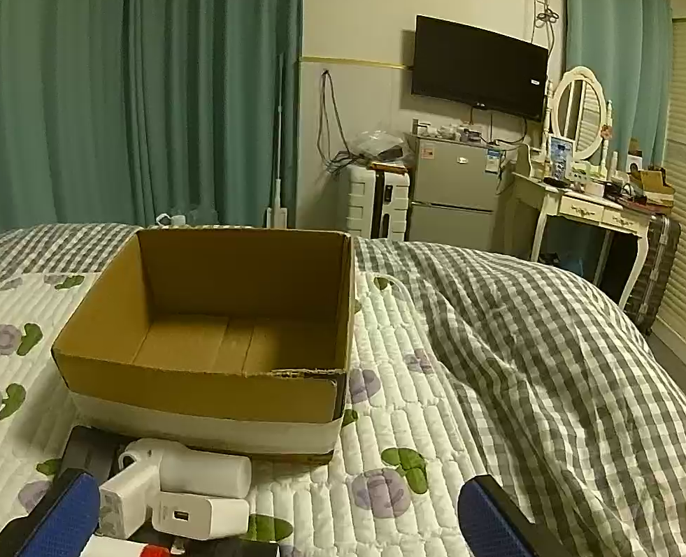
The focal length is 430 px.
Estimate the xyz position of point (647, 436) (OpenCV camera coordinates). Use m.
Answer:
(0.240, 0.105, 0.254)

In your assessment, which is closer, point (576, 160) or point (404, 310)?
point (404, 310)

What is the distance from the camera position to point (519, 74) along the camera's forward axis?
1968 millimetres

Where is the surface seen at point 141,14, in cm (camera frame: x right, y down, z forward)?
(-99.1, -148.7, 182.9)

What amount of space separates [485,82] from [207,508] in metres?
2.28

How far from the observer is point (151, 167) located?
216.1cm

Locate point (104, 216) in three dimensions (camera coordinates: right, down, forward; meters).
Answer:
(-1.133, -0.337, 1.854)

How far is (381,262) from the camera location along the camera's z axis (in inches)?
23.88

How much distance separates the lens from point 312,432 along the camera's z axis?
11.51 inches

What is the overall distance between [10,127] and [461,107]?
2.02 m

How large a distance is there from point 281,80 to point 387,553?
2.25 m

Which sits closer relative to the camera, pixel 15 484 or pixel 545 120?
pixel 15 484

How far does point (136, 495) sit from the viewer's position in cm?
23.1

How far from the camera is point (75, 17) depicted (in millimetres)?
1330

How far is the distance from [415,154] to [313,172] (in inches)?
24.26

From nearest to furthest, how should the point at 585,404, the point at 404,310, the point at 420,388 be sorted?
1. the point at 585,404
2. the point at 420,388
3. the point at 404,310

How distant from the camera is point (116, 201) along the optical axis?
198.0cm

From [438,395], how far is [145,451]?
25.6cm

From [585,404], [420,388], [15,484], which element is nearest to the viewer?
[15,484]

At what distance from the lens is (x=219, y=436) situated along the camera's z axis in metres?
0.29

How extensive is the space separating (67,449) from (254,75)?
2190mm

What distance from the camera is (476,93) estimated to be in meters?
2.02

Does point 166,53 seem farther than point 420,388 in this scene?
Yes
